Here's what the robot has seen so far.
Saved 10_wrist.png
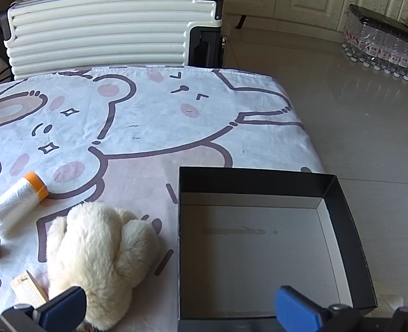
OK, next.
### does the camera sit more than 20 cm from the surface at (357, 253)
yes

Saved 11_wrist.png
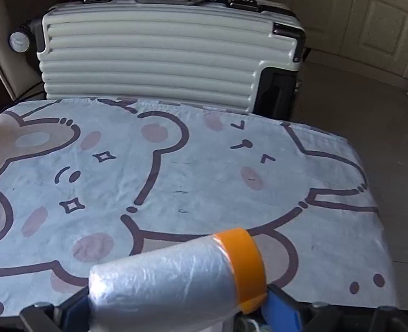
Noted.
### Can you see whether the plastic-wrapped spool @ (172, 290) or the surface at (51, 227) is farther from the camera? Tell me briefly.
I think the surface at (51, 227).

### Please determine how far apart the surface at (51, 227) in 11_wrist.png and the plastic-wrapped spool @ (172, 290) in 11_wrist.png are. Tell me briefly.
Looks like 30.5 cm.

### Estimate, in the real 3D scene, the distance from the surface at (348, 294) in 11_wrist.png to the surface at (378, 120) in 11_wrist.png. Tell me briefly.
Best guess: 89.0 cm.

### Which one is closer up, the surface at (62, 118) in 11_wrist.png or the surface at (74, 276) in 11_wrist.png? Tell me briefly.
Closer: the surface at (74, 276) in 11_wrist.png

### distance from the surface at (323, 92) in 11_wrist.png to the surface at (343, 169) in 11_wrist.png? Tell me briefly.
That's roughly 70.9 cm.

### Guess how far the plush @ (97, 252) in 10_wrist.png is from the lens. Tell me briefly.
I'd say 26.7 cm.

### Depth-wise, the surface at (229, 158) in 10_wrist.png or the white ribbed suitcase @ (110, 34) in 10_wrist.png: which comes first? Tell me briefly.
It's the surface at (229, 158) in 10_wrist.png.

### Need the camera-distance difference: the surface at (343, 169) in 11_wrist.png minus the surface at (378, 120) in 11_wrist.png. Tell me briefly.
-51.8 cm, approximately.

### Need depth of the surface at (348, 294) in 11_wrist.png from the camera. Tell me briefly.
31.9 cm or so.

